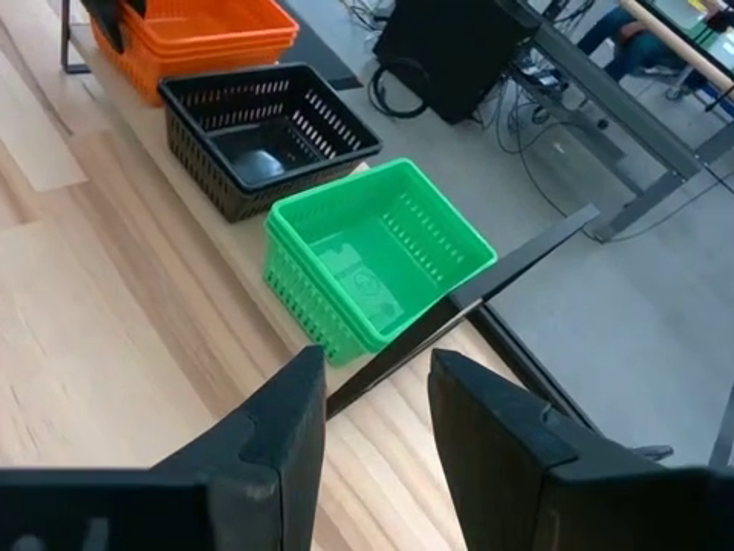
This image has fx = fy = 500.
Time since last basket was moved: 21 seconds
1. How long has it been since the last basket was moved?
It has been 21 seconds since the last basket was moved.
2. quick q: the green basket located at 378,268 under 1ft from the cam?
no
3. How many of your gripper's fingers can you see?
Two
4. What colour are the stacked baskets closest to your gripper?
Green
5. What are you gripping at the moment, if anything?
Nothing
